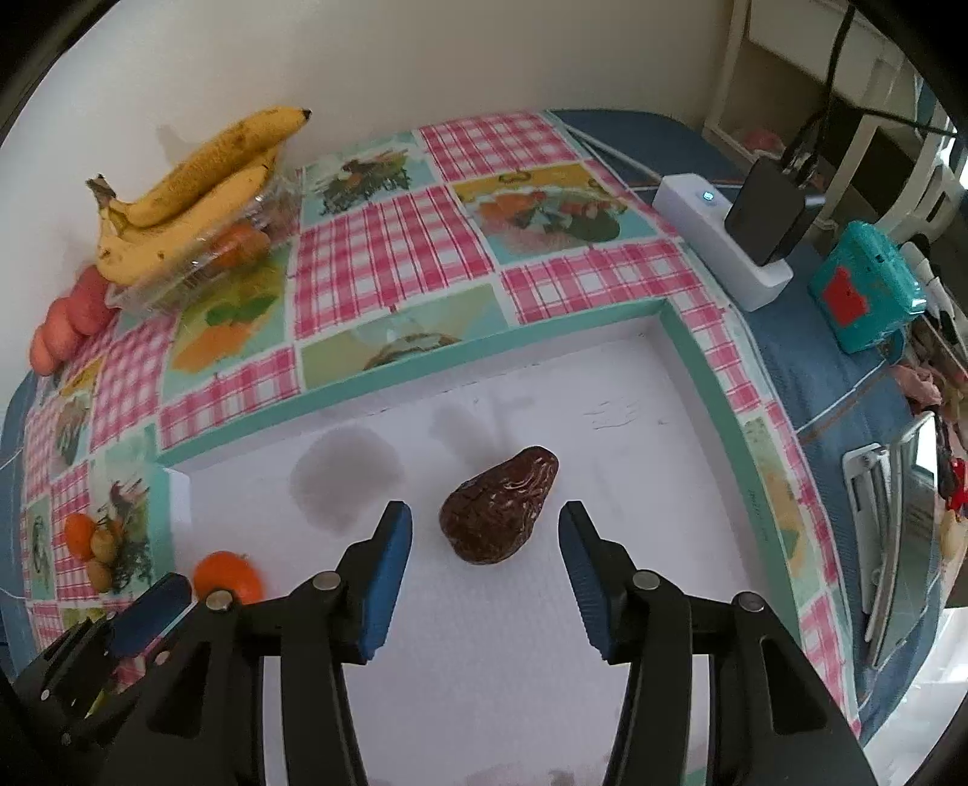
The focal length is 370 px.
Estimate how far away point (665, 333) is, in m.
0.17
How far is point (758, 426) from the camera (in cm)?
16.6
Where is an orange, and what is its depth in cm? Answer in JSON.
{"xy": [228, 578], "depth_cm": 12.9}
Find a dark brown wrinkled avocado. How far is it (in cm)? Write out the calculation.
Pixel: (498, 506)
Endpoints: (448, 541), (553, 482)
Apparent size = √((553 − 448)² + (541 − 482)²) = 120 px
Physical size ≈ 4.7 cm
Depth = focal length × physical size ÷ apparent size = 370 × 4.7 ÷ 120 = 14.5 cm
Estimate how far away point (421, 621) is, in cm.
14.1
